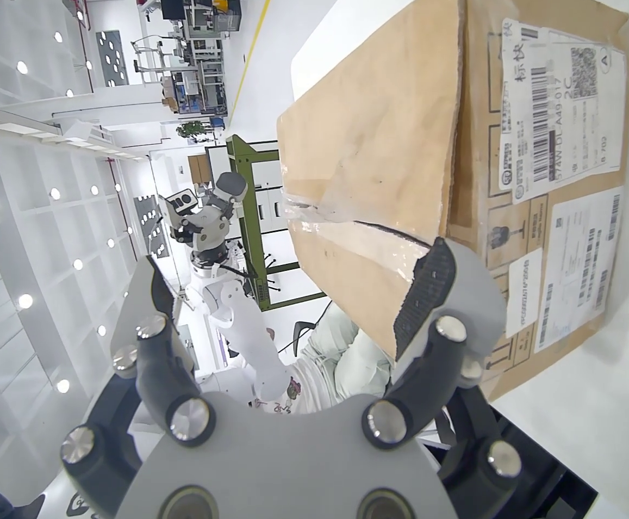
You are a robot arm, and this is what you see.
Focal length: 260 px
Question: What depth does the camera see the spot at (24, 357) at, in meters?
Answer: 3.668 meters

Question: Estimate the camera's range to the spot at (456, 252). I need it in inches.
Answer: 3.6 inches

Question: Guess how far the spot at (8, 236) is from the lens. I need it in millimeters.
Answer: 3625 millimeters

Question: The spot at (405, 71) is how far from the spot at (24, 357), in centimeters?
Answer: 616.0 centimeters

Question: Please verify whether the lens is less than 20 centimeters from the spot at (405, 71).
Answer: yep

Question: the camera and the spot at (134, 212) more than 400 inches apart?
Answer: nope

